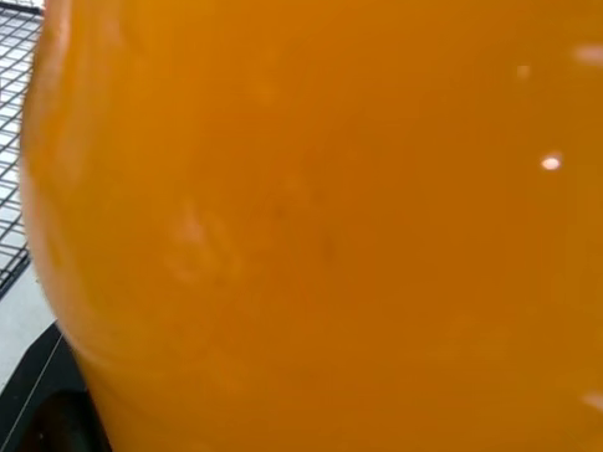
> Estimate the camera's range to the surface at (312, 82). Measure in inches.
Approx. 2.0 in
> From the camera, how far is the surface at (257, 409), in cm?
Approx. 5.3 cm
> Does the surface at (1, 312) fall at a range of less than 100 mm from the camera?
No
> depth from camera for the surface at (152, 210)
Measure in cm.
Approx. 5.3 cm
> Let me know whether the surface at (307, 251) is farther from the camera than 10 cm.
No
